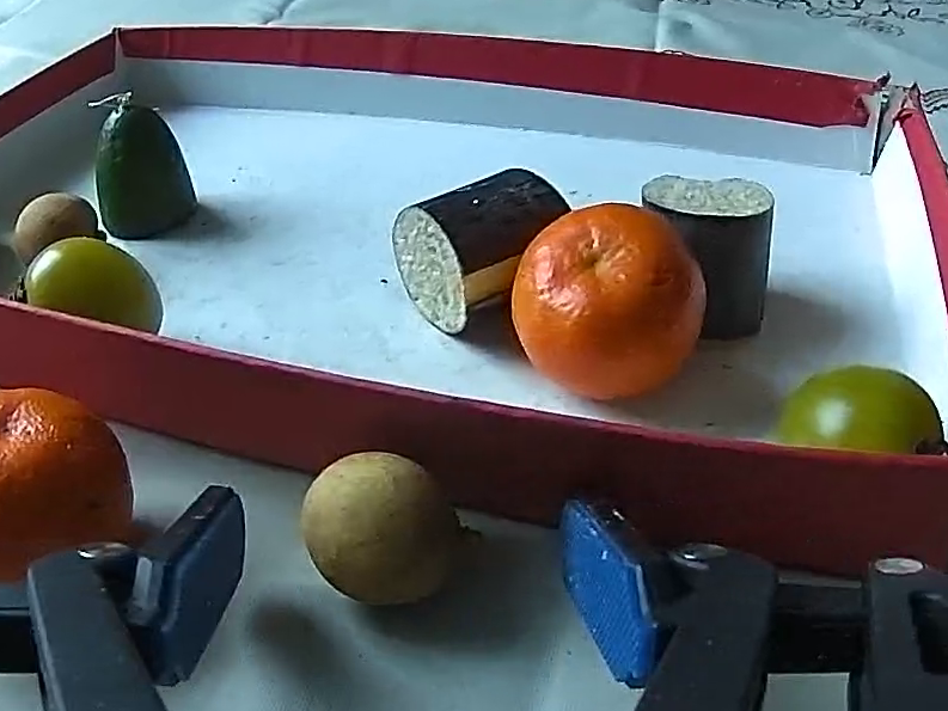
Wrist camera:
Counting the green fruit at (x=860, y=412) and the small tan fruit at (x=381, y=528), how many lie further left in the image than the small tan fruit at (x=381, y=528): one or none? none
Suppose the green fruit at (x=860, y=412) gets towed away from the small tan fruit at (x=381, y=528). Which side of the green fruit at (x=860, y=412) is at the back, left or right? left
